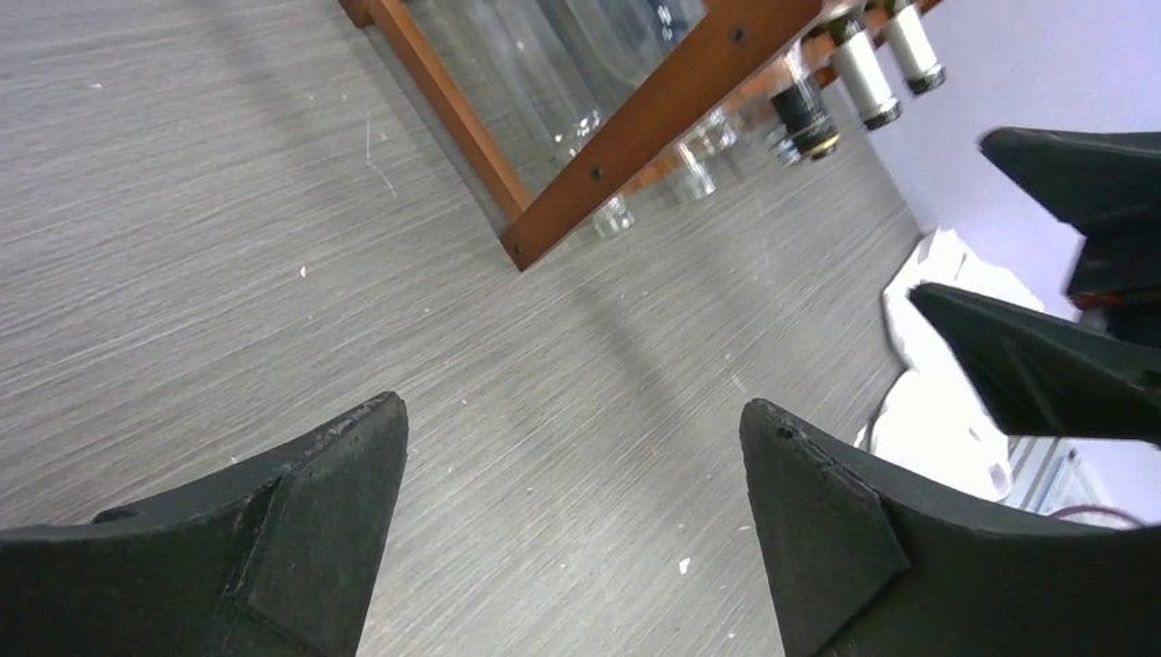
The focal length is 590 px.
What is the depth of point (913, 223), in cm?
69.4
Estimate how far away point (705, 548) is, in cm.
43.6
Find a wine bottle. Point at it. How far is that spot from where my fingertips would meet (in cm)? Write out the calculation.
Where the fingertips would meet: at (570, 403), depth: about 14.9 cm
Wine bottle: at (800, 108), depth: about 38.2 cm
Forward = object depth - fingertip depth = 38.2 - 14.9 = 23.3 cm
Right of the fingertips: about 14.5 cm
Down from the fingertips: about -16.3 cm
Straight-line distance = sqrt(forward^2 + right^2 + down^2) = sqrt(23.3^2 + 14.5^2 + (-16.3)^2) = 31.9 cm
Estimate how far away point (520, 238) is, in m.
0.40
